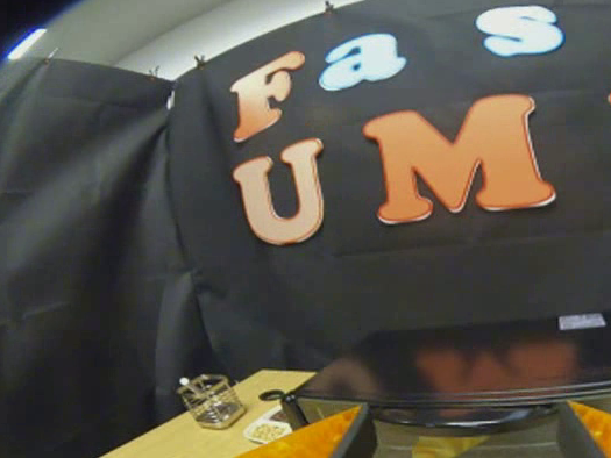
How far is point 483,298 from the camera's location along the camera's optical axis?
73.0 cm

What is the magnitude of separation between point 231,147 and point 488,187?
745 mm

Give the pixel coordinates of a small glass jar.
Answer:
[212, 400]

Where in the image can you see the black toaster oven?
(501, 364)

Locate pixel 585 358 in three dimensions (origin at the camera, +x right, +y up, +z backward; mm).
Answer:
(248, -136, -257)

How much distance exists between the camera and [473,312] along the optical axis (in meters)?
0.746

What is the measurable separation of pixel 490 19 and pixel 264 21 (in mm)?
738

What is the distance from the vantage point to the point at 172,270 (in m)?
1.226

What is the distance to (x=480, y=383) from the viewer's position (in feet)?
0.907

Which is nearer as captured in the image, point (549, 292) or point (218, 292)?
point (549, 292)

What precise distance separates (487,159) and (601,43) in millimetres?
413

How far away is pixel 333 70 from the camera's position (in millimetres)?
902

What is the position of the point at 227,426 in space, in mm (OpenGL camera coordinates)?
(-190, -412, -645)

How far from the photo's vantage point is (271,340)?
3.608 ft

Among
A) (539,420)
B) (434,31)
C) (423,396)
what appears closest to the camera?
(539,420)

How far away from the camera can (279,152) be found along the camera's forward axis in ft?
3.311

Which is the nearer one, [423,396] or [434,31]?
[423,396]

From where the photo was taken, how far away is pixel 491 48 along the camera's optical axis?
0.682 metres

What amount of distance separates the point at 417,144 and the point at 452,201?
0.165 meters
